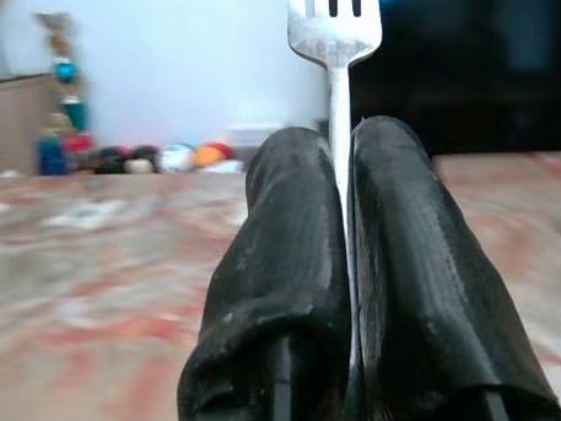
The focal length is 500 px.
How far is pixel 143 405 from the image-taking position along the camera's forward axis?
382 millimetres

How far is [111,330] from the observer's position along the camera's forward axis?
483mm

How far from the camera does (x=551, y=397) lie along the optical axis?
0.216 feet

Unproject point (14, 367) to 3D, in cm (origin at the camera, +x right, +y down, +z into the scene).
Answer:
(-23.1, 13.7, 44.5)

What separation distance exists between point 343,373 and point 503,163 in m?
0.887

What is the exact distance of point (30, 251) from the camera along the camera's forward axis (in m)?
0.684

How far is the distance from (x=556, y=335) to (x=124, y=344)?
37.8 cm

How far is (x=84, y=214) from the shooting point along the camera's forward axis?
0.815m

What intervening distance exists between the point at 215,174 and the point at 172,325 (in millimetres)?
519

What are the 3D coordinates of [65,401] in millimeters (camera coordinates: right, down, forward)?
(-167, 149, 396)

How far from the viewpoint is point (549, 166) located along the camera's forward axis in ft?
2.739

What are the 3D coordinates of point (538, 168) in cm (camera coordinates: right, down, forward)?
(45.4, -7.4, 82.8)

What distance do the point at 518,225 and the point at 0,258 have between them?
0.669m

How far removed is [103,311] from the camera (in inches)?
20.40

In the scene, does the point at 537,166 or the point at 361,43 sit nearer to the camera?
the point at 361,43

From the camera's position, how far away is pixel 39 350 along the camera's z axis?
0.464m

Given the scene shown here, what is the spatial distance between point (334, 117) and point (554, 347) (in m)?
0.364

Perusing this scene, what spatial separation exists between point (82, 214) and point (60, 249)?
0.485 ft

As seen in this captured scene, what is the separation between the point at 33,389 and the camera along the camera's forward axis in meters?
0.415
